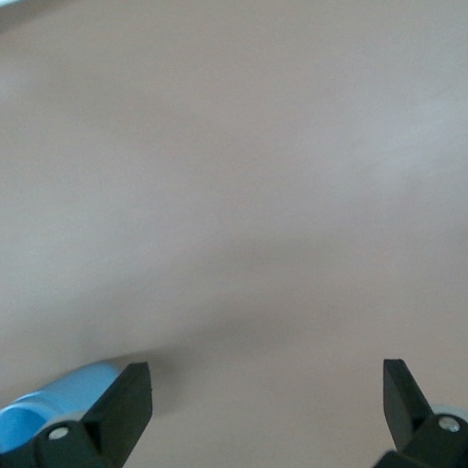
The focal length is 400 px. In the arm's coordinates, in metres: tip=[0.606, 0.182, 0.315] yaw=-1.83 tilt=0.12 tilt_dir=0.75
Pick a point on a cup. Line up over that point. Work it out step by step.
Cup: at (36, 412)
Where the gripper would land: (308, 258)
Error right in the picture ≈ -0.280 m
Error up in the picture ≈ -0.147 m
Picture right, in the arm's axes = (cos(yaw), sin(yaw)) = (cos(-1.83), sin(-1.83)) = (-0.256, -0.967)
Picture up, in the arm's axes = (-sin(yaw), cos(yaw)) = (0.967, -0.256)
Move = error right × picture right + error up × picture up = -0.280 × (-0.256, -0.967) + (-0.147) × (0.967, -0.256) = (-0.070, 0.308) m
Goal = tip + move = (0.606, 0.182) + (-0.070, 0.308) = (0.536, 0.490) m
Distance to move = √((-0.070)² + 0.308²) = 0.316 m
Lined up already (within 0.02 m)? 0.316 ≥ 0.02, so no
